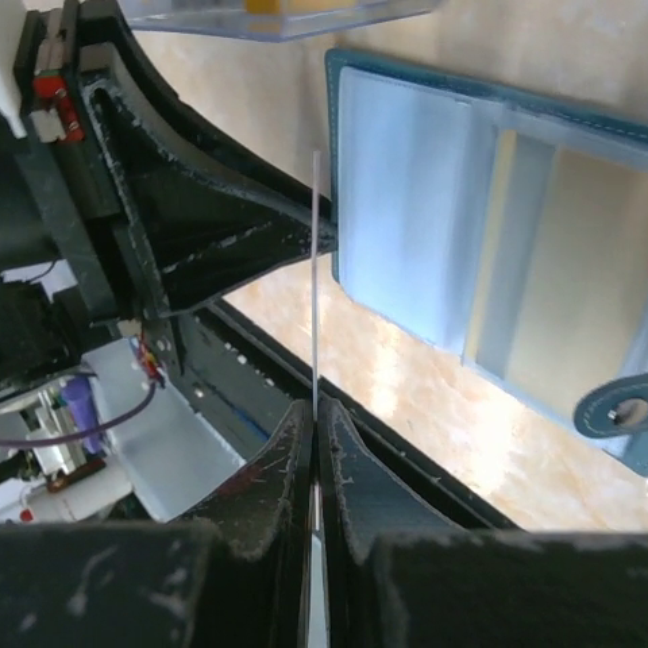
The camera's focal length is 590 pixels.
### Choose left or right: which side of the holder at (409, 203) is the hand on in the photo?
[1] right
[2] left
2

### Are the jaws located right of the yellowish card at (605, 277) in this frame?
[1] Yes
[2] No
2

### Does pushing the gripper 7 centimetres ahead make its fingertips undershoot the yellowish card at (605, 277)?
[1] Yes
[2] No
2

